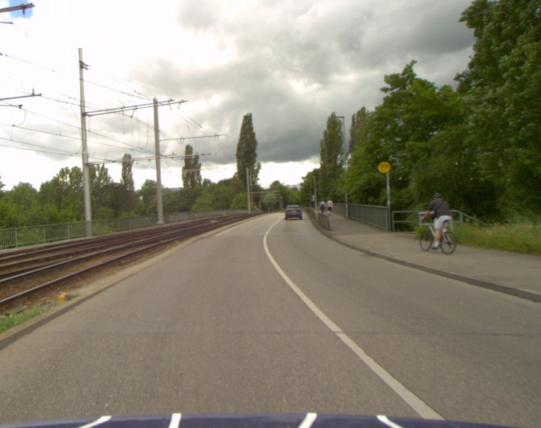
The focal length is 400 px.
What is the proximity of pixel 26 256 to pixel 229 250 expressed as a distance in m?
8.25

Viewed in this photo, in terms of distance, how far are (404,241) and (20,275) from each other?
14055 mm

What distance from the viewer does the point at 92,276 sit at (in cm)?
1074

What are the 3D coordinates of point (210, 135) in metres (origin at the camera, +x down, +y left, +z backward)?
(-7.12, 5.86, -35.94)

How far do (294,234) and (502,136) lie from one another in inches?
400

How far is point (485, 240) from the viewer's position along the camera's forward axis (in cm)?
1469

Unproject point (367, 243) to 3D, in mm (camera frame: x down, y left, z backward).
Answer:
(1178, -3493, -17195)

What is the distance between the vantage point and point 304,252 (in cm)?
1519

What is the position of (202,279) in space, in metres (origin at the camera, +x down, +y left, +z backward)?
(1.57, 1.71, -9.39)

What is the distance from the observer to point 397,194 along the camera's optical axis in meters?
27.4

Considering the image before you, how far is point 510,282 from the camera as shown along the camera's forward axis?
365 inches

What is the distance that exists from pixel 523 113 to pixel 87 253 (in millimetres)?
16384

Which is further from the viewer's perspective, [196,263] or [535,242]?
[535,242]

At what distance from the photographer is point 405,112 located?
29376mm

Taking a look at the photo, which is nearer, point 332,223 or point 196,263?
point 196,263

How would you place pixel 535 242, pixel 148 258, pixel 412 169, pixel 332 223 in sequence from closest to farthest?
pixel 535 242 < pixel 148 258 < pixel 412 169 < pixel 332 223

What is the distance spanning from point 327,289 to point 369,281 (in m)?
1.32

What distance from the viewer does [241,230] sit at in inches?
1055

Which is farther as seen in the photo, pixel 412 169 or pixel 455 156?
pixel 412 169

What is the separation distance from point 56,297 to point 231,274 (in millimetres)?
4245

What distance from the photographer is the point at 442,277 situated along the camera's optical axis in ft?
33.9

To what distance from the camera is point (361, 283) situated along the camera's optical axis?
949 centimetres

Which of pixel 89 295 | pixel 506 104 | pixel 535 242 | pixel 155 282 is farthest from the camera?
pixel 506 104
